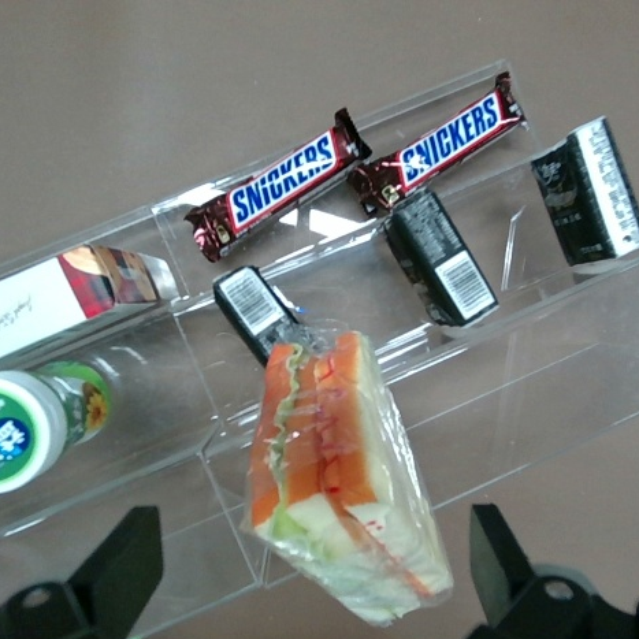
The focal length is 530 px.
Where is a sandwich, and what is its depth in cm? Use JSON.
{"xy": [337, 502], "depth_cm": 16.5}
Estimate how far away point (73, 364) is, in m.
0.309
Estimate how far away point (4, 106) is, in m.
0.395
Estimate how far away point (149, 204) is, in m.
0.402
